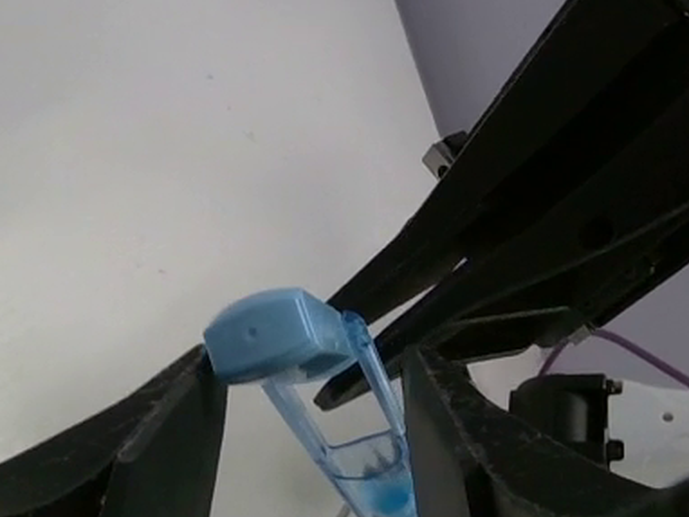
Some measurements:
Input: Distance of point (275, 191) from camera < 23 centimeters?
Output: No.
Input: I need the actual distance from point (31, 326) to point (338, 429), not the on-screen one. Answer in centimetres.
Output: 16.7
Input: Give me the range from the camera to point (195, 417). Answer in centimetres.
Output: 11.9
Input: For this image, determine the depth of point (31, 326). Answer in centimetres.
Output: 29.1
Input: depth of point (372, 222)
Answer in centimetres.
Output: 55.6
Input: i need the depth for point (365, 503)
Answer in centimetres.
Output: 18.9
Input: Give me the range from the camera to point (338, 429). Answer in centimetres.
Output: 18.5
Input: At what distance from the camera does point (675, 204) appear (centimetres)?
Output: 15.8
